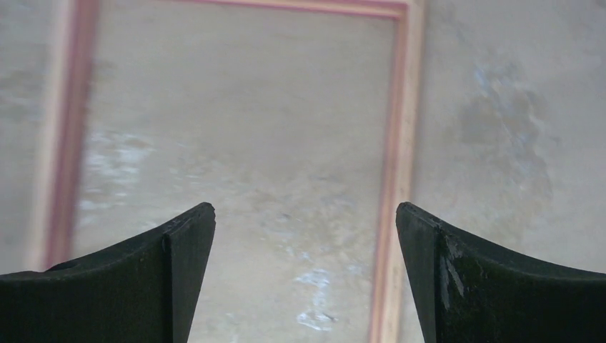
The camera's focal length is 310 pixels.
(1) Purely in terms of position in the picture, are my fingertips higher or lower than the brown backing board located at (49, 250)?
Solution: higher
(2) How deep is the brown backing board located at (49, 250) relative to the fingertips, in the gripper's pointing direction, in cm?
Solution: 4.6
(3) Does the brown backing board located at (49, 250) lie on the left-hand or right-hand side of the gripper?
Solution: left
